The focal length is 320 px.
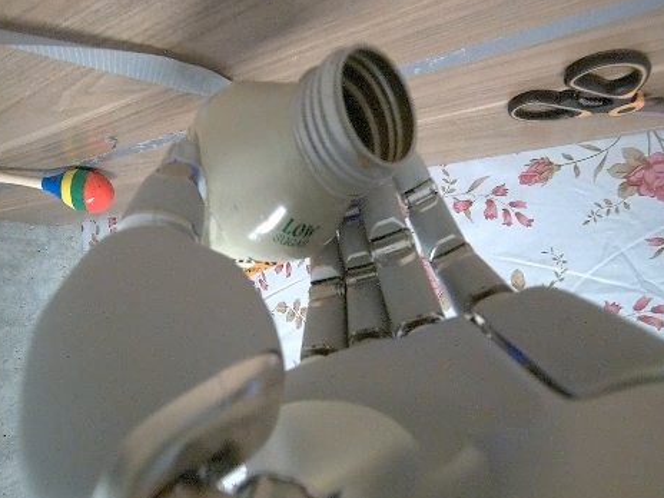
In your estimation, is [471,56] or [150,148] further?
[150,148]

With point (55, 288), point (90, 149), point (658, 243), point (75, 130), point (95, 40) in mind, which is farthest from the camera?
point (55, 288)

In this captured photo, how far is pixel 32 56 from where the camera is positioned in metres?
0.214

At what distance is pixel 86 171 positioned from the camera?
41.6 cm

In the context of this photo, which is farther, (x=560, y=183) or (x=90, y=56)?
(x=560, y=183)

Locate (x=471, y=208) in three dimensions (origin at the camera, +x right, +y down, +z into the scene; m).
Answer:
(0.205, -0.055, 0.509)

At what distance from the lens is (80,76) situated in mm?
240

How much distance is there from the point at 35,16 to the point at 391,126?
0.238 metres

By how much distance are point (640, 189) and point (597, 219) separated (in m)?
0.054

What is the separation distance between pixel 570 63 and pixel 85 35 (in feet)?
1.235

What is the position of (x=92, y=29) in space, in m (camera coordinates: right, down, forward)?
(-0.160, -0.135, 0.198)

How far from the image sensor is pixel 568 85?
307mm

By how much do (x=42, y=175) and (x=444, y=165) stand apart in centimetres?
59.9

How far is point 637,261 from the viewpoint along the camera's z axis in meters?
0.448

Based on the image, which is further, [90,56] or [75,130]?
[75,130]

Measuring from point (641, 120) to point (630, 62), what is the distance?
0.608ft

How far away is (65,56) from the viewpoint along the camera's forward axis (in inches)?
8.44

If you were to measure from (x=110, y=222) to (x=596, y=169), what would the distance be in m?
0.981

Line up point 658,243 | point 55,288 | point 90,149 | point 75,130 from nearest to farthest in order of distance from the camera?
1. point 75,130
2. point 90,149
3. point 658,243
4. point 55,288

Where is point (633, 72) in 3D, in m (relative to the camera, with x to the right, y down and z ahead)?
(0.254, -0.138, 0.311)

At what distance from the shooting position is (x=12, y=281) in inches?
28.05

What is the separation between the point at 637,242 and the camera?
0.450 meters

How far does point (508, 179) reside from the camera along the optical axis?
0.498 m
